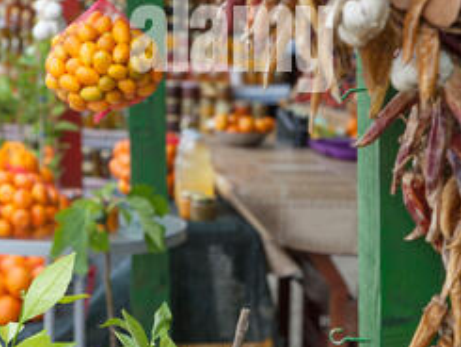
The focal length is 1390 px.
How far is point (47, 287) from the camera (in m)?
1.261
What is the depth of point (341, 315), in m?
2.780
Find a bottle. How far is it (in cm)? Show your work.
Location: (192, 170)
Opposite edges: (187, 217), (194, 129)
Span in the image = sqrt((194 - 187)^2 + (217 - 129)^2) = 88 px
True span: about 18.6 cm
Depth = focal length * true span / span in the image = 1390 * 18.6 / 88 = 293.8 cm
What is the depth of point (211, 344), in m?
2.756
